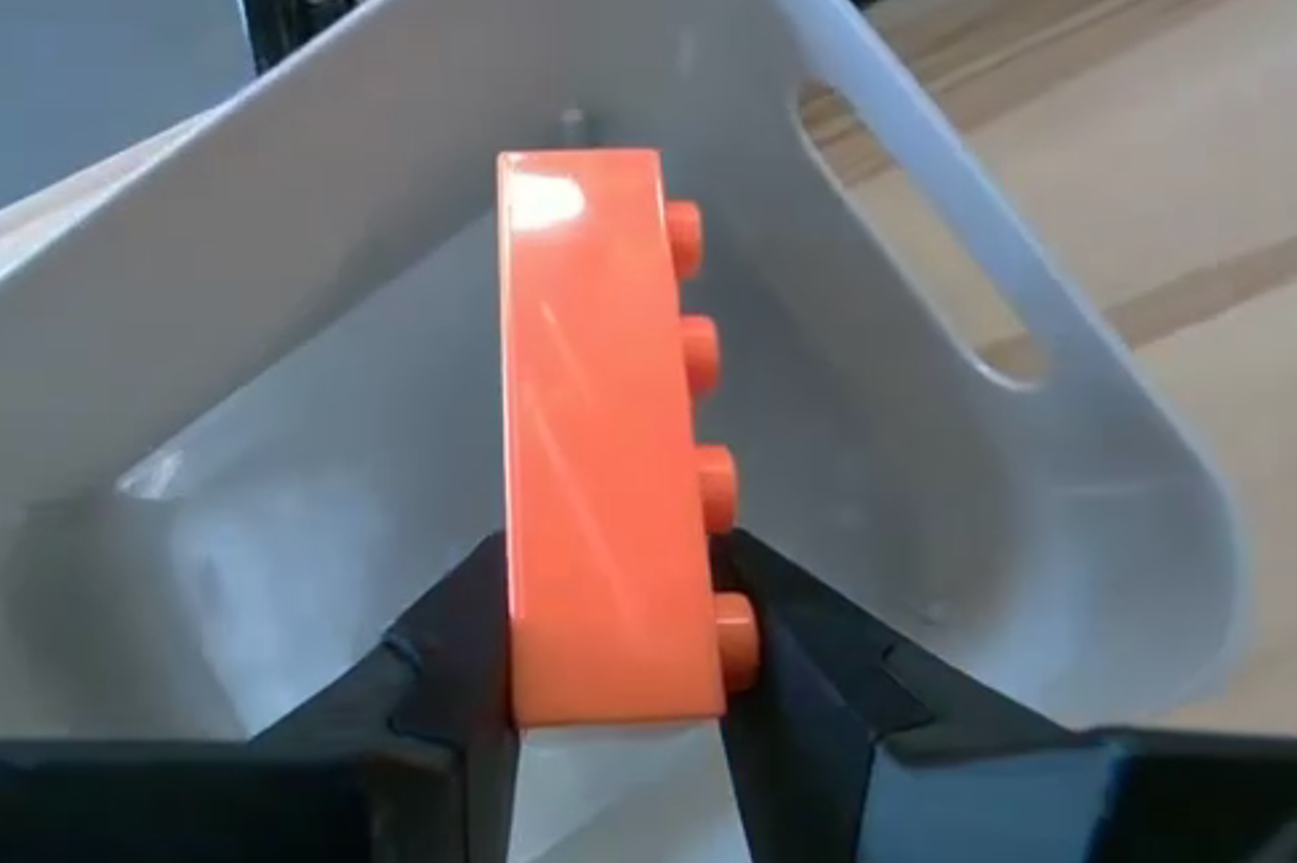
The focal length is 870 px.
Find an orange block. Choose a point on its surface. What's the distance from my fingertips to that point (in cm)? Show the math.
Where the fingertips would meet: at (622, 577), depth ≈ 11.0 cm
Orange block: at (621, 496), depth ≈ 8.8 cm
Forward = object depth - fingertip depth = 8.8 - 11.0 = -2.2 cm
Right of the fingertips ≈ -0.2 cm
Down from the fingertips ≈ -1.2 cm
Distance = √(forward² + right² + down²) = √((-2.2)² + (-0.2)² + (-1.2)²) = 2.5 cm
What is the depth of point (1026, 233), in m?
0.110
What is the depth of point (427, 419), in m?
0.197
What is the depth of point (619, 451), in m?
0.090
